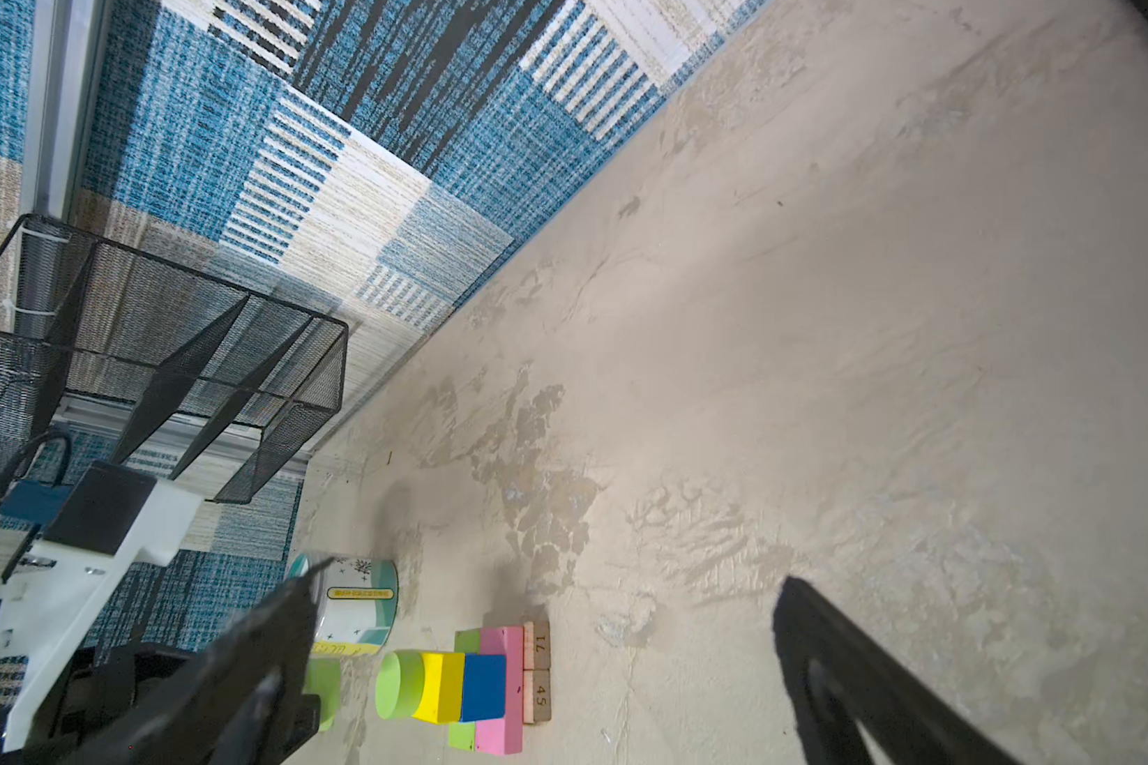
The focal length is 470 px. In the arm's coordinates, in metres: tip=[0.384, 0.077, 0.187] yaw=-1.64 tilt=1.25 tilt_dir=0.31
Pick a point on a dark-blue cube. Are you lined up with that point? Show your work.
Dark-blue cube: pixel (485, 667)
Spot straight below the gripper: (860, 647)
Gap right in the image ≈ -0.189 m
Gap up in the image ≈ 0.000 m
Image right, in the arm's axes = (cos(yaw), sin(yaw)) = (cos(-1.64), sin(-1.64)) = (-0.069, -0.998)
Image up, in the arm's axes = (-sin(yaw), cos(yaw)) = (0.998, -0.069)
Move = gap right * image right + gap up * image up = -0.189 * (-0.069, -0.998) + 0.000 * (0.998, -0.069) = (0.013, 0.189) m
Goal = tip + move = (0.384, 0.077) + (0.013, 0.189) = (0.397, 0.266) m
Distance to move = sqrt(0.013^2 + 0.189^2) = 0.189 m
Lined up (within 0.02 m)? 0.189 >= 0.02, so no
